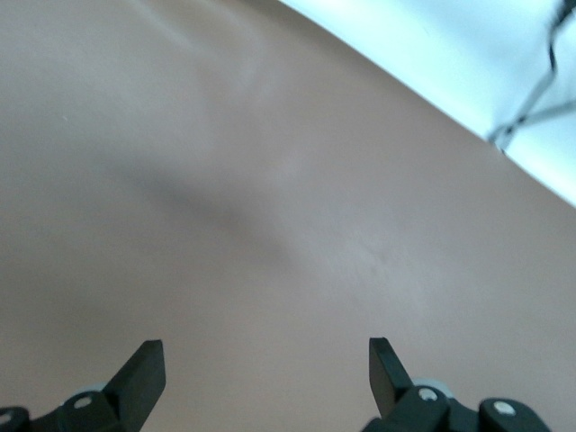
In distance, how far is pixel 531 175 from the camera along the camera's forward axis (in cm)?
46.5

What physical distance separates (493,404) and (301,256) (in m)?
0.367

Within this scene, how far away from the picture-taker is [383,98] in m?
0.461

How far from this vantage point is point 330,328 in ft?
1.525

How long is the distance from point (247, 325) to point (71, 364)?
0.794 feet

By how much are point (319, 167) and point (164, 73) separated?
24.0 cm

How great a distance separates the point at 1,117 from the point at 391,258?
1.785ft

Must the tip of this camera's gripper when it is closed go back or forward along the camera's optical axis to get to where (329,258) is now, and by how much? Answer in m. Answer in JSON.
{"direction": "forward", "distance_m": 0.299}

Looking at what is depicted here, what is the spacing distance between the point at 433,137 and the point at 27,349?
24.03 inches

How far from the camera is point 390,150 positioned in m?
0.462

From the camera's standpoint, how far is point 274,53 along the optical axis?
45.8 centimetres

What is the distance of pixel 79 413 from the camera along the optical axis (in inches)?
3.88

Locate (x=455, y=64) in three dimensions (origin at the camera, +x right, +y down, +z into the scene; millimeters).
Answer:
(213, -197, 445)

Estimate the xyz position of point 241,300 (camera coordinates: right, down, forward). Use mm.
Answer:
(-65, 110, 463)

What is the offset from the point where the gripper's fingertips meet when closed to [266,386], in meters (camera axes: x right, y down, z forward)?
(-0.021, 0.167, 0.302)

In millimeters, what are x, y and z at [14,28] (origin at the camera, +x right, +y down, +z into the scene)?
(-353, -243, 445)

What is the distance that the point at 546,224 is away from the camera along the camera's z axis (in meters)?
0.466

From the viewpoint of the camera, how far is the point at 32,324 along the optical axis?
18.06 inches

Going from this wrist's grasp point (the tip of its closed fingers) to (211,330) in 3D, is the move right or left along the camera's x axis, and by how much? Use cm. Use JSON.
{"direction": "left", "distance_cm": 9.4}

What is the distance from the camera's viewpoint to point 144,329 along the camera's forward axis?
46.2 centimetres

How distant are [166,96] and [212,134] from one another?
7.9cm

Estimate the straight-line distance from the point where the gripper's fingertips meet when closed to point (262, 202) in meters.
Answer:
0.309
